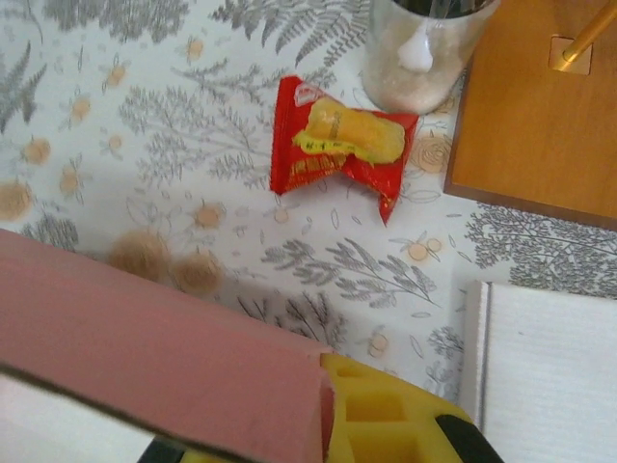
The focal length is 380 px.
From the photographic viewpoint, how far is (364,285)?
0.232 m

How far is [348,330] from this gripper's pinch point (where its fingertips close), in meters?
0.137

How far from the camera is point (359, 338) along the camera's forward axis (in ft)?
0.738

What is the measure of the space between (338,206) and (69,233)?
182mm

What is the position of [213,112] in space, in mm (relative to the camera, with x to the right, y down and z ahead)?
(-70, -85, 267)

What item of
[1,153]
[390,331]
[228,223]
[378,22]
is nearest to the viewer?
[378,22]

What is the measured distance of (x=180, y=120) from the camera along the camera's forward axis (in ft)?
0.878

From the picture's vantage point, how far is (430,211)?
0.241m

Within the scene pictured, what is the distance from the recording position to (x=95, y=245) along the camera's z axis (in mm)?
249

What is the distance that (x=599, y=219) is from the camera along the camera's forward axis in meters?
0.221

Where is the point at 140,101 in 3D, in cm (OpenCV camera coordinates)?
(-12.5, -9.5, 27.3)

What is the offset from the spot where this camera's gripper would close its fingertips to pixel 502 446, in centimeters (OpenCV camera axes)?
(9.1, 6.8, 8.6)

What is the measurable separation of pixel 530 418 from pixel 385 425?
0.164 meters

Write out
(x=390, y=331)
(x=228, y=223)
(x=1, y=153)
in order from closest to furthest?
(x=390, y=331)
(x=228, y=223)
(x=1, y=153)

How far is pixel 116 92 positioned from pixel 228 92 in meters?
0.085

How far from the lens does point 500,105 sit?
237 millimetres

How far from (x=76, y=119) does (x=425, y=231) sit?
0.853 feet

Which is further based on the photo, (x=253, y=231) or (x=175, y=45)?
(x=175, y=45)

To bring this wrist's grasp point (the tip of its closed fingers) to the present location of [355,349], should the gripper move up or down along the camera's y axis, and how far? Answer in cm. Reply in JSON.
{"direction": "down", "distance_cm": 3.5}

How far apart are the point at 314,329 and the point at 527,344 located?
0.114 metres

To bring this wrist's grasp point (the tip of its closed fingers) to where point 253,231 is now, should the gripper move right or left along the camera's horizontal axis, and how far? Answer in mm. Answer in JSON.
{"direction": "left", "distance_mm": 39}

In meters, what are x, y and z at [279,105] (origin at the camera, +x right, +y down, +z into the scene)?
(-0.021, -0.080, 0.239)

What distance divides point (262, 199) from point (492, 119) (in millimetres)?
155

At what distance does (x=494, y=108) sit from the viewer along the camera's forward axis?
0.236m

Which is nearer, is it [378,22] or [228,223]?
[378,22]

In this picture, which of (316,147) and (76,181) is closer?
(316,147)

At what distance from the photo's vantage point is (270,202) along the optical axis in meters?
0.249
